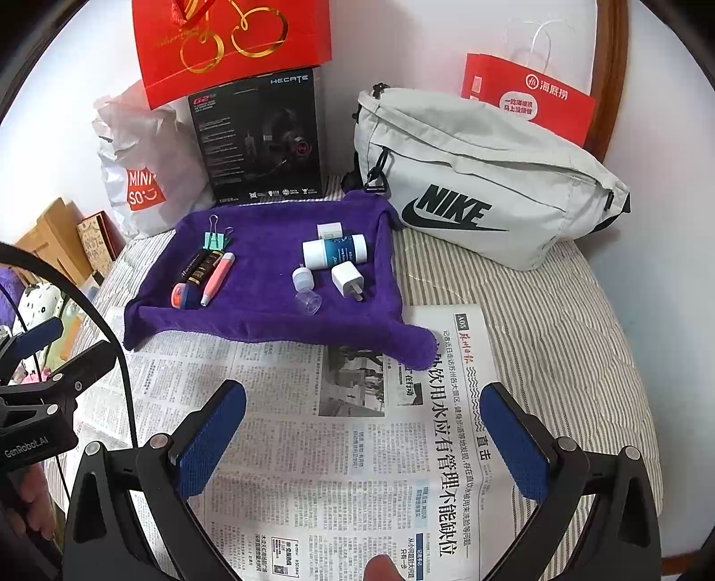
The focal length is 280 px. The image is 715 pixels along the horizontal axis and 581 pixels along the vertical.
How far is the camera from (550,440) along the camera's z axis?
0.06 meters

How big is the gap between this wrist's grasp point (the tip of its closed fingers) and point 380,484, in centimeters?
12.5

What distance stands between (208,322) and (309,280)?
124 millimetres

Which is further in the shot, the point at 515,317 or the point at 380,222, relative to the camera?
the point at 380,222

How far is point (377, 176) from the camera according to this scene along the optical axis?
1.113ft

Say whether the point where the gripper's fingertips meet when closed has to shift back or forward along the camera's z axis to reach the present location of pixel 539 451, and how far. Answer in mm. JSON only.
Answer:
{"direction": "back", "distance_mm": 70}

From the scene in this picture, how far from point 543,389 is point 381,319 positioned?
0.19m

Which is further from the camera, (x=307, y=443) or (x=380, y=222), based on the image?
(x=380, y=222)

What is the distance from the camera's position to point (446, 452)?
0.669ft

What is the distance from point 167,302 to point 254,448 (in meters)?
0.24

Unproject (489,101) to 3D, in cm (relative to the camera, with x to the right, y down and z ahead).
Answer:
(19.1, -30.5, 30.2)

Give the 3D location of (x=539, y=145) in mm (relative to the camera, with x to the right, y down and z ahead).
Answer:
(230, -206, 262)

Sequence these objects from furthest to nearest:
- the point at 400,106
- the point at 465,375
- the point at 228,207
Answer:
the point at 228,207 → the point at 400,106 → the point at 465,375

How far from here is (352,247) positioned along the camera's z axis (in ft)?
1.05

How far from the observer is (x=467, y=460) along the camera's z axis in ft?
0.65

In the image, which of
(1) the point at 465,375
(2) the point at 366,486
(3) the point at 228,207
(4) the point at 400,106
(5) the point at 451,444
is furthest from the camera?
(3) the point at 228,207

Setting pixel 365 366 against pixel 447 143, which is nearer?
pixel 365 366

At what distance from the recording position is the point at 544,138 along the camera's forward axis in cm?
25.6

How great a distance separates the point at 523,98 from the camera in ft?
0.93

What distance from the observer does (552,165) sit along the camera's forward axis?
0.24m

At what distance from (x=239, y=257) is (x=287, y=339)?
0.530ft

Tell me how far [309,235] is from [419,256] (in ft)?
0.52

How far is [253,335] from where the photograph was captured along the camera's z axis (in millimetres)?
273

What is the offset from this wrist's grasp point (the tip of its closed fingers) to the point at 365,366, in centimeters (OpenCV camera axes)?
(0.1, 2.6, 13.6)

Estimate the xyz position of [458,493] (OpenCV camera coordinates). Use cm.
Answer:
(7.9, 15.9, 17.9)

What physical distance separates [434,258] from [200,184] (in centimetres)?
42.9

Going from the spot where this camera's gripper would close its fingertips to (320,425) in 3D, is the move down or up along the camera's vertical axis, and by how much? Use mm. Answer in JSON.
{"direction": "down", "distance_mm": 74}
